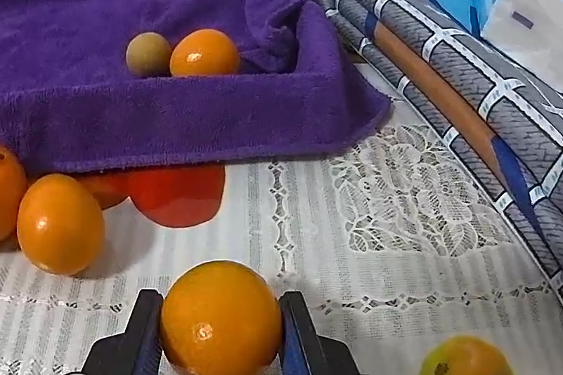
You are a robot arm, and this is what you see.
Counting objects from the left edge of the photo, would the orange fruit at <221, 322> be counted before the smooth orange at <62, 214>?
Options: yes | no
no
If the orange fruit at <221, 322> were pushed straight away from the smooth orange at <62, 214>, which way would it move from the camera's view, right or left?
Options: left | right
right
